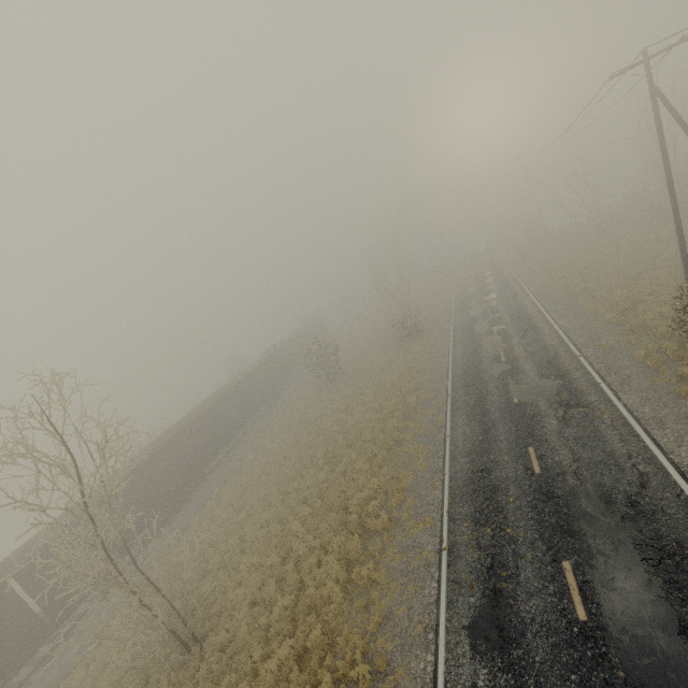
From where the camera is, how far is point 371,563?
12469mm

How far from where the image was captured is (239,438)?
33.2 metres

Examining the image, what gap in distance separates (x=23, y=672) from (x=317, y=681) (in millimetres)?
17617

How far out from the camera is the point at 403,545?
13.2 metres

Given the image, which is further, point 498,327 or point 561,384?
point 498,327

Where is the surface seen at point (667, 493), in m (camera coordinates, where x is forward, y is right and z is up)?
(10.01, 9.40, -4.36)

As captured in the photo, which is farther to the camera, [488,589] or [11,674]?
[11,674]

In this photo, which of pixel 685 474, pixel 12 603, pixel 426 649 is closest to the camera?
pixel 426 649

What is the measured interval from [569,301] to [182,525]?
105 ft

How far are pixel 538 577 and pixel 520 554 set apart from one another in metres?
0.84

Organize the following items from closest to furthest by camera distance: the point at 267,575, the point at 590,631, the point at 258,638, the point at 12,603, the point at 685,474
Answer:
the point at 590,631
the point at 685,474
the point at 258,638
the point at 267,575
the point at 12,603

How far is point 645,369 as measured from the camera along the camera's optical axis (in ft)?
50.3

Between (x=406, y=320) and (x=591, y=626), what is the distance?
29.3 m

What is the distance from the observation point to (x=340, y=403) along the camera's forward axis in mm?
29109

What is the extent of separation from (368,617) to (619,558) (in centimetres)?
765

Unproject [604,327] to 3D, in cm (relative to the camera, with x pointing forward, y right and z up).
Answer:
(2000, 1516, 97)

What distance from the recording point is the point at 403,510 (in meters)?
14.9

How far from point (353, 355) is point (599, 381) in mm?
28932

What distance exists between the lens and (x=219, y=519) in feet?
71.7

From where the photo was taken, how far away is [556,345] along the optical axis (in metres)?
20.5

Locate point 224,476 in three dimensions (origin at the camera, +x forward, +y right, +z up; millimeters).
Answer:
(27672, -9642, -10680)

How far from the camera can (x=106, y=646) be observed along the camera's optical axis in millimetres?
16344

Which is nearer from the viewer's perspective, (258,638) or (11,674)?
(258,638)
